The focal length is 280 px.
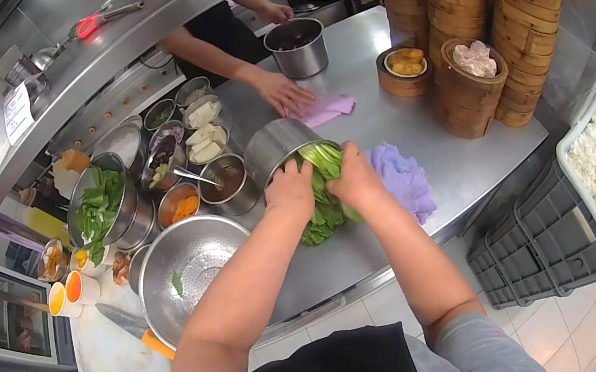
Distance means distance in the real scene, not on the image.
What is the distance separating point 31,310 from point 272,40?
206.0cm

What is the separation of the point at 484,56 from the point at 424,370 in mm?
558

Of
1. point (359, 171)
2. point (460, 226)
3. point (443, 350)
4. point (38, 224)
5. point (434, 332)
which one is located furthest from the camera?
point (460, 226)

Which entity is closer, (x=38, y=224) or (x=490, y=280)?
(x=38, y=224)

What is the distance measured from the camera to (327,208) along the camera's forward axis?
51.3 cm

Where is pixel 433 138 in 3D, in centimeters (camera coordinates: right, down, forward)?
(33.3, -11.6, 63.0)

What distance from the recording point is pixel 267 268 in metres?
0.341

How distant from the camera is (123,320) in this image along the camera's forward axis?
54.9 centimetres

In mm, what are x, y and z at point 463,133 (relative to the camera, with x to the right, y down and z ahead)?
(383, -121, 562)

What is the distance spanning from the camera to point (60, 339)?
104.5 centimetres

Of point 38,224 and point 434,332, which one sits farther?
point 38,224

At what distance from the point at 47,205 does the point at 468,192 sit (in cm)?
114.4

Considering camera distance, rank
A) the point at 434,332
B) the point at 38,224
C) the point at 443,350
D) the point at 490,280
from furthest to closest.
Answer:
1. the point at 490,280
2. the point at 38,224
3. the point at 434,332
4. the point at 443,350

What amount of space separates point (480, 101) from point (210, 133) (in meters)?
0.609

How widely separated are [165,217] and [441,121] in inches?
27.64

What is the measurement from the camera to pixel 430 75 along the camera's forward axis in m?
0.623

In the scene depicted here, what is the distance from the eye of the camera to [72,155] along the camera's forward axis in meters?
0.597

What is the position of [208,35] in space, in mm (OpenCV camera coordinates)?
(-298, -532, 853)

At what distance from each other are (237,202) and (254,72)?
1.150 ft

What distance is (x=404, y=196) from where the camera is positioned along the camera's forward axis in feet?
1.724

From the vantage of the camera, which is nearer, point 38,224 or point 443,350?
point 443,350

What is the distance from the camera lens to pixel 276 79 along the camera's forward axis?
696mm

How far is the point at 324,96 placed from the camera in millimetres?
716
